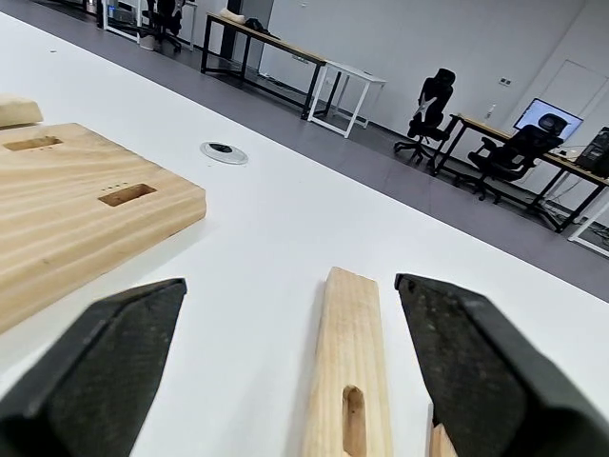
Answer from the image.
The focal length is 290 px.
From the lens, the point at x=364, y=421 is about 14.0 cm away.
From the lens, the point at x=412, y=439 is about 16.6 cm away.
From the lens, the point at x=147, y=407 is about 7.7 cm away.
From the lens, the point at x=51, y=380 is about 4.9 cm away.
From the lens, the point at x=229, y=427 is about 14.1 cm away.
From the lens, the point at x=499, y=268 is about 36.6 cm away.
